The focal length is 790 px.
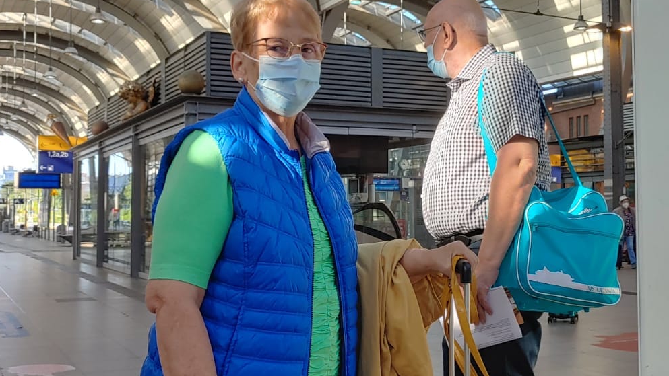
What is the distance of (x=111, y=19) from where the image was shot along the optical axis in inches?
1329

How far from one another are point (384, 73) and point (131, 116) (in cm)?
515

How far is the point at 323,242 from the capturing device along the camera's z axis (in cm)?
169

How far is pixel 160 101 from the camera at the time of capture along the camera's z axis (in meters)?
14.6

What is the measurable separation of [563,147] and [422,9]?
2611 cm

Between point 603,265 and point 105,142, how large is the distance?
1753 cm

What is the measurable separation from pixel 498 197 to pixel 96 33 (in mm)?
37614

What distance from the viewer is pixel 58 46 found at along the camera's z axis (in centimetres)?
3925

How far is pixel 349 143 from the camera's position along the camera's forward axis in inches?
549

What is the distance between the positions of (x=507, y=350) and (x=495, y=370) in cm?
7

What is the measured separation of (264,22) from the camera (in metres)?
1.74

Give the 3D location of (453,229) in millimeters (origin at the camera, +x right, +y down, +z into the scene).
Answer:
(362, 126, 2388)

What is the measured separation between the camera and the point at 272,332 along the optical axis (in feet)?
4.96

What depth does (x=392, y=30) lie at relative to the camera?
30935mm

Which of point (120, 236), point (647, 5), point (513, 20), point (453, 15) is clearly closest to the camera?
point (453, 15)

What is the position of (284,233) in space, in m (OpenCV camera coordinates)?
(-0.10, 0.09, 1.55)

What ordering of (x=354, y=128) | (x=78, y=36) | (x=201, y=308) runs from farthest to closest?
1. (x=78, y=36)
2. (x=354, y=128)
3. (x=201, y=308)

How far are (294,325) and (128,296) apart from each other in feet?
36.2

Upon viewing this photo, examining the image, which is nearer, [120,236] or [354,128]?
[354,128]

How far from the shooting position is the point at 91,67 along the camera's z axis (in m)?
43.7

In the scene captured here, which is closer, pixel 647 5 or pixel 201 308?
pixel 201 308

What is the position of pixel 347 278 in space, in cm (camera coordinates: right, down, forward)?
(3, 20, 171)

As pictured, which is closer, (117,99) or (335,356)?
(335,356)
